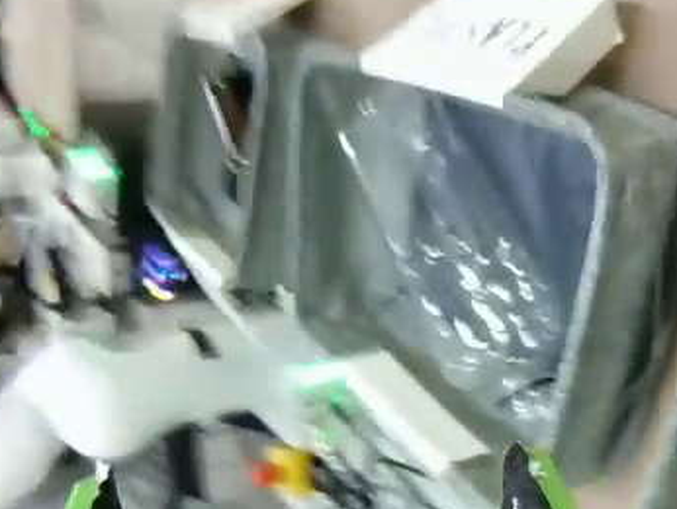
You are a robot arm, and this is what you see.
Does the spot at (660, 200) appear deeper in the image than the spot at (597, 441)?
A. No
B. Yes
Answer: A
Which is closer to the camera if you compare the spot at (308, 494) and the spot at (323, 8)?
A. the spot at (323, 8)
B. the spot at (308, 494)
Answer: A
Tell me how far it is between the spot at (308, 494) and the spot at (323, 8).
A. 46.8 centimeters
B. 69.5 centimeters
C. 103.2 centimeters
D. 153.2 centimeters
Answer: B
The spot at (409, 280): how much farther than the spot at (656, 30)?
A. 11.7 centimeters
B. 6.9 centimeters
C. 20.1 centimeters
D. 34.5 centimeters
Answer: C
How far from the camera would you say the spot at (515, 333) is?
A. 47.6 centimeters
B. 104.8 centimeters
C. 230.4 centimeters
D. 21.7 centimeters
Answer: A
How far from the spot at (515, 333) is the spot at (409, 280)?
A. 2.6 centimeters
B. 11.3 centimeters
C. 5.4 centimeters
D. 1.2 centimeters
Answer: B
